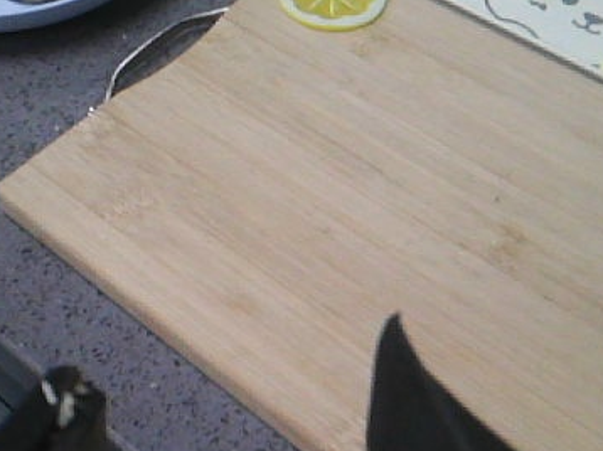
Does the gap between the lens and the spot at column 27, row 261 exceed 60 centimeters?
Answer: no
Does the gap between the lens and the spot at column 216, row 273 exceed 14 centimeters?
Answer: yes
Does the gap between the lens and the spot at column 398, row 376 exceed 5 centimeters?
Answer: yes
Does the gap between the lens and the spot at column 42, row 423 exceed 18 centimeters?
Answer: no
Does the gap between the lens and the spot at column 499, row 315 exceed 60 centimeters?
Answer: no
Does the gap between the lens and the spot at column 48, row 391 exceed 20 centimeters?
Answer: no
